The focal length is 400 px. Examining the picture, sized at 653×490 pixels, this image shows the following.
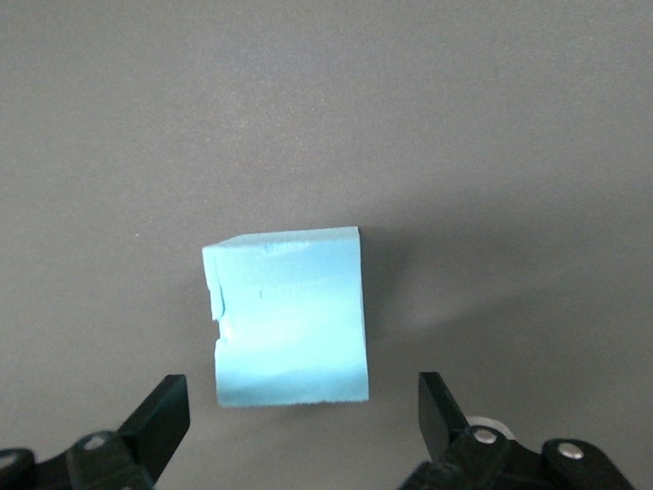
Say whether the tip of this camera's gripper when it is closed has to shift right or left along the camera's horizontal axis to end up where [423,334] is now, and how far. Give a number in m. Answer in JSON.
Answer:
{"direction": "right", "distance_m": 0.058}

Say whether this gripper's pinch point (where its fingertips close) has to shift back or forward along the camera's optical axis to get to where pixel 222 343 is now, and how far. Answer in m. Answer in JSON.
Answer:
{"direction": "back", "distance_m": 0.020}

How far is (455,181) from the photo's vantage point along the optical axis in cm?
18.8

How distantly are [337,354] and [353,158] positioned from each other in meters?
0.094

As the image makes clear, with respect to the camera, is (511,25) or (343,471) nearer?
(511,25)

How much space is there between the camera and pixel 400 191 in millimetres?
190

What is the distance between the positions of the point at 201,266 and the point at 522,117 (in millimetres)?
171

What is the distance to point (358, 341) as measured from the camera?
0.141 metres

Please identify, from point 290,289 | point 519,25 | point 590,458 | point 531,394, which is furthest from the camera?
point 531,394

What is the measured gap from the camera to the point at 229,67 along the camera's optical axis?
187mm

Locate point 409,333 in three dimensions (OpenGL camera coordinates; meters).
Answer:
(0.040, -0.042, -0.199)

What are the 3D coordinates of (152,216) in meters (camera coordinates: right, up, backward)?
(-0.089, 0.016, -0.197)

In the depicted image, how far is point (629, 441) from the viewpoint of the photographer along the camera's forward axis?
0.658 ft

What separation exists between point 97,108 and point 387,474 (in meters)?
0.238

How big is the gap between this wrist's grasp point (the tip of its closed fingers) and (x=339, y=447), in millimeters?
63

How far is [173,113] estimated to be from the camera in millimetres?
190

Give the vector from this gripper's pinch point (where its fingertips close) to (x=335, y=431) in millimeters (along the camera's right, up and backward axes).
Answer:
(13, -33, -43)

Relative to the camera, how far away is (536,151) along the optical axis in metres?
0.185

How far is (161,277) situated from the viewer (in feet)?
0.660

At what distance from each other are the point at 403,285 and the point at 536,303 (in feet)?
0.217

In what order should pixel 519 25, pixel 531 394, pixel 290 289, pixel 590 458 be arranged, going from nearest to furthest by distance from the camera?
pixel 590 458 → pixel 290 289 → pixel 519 25 → pixel 531 394

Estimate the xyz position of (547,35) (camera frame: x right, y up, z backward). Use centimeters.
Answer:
(9.9, 9.7, -17.8)

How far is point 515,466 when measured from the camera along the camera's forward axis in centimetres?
10.0

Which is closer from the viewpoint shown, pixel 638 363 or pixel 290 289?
pixel 290 289

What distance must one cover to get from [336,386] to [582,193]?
0.147 metres

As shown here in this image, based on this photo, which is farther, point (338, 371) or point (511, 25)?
point (511, 25)

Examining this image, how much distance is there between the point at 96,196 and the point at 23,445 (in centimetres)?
14.5
